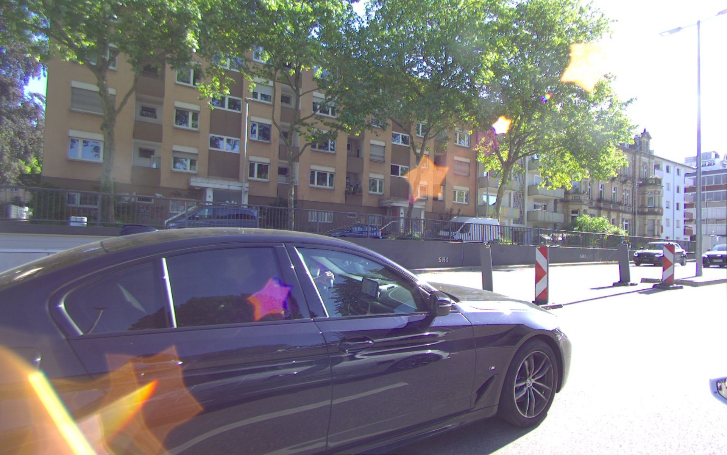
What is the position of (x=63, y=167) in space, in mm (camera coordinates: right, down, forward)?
(-17340, -3457, 21314)

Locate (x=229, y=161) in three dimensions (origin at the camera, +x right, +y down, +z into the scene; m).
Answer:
(-9.59, -4.63, 26.08)

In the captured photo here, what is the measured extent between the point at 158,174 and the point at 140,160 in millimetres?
2166

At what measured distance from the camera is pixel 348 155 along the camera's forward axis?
1207 inches

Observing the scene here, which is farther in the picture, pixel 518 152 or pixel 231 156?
pixel 518 152

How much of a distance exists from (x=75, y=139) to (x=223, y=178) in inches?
329

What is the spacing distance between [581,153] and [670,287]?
64.6ft

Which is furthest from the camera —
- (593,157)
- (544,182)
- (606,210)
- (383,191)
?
(606,210)

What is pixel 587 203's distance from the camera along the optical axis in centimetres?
4881

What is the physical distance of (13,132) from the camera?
113 ft

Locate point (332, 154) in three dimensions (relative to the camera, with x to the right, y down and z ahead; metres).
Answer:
(-2.70, -5.84, 29.90)

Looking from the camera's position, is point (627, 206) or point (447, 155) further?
point (627, 206)

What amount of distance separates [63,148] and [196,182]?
23.8 feet

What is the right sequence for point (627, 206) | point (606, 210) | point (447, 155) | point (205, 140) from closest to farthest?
point (205, 140), point (447, 155), point (606, 210), point (627, 206)

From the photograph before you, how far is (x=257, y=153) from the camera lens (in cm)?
2688

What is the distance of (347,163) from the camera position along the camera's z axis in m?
30.6

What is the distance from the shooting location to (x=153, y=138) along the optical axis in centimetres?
2361

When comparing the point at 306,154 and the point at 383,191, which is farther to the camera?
the point at 383,191

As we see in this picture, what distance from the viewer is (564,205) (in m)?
44.7

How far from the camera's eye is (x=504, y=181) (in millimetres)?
33399

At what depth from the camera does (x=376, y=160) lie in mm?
31988

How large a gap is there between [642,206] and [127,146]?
63.1 metres

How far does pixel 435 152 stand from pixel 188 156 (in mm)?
22280
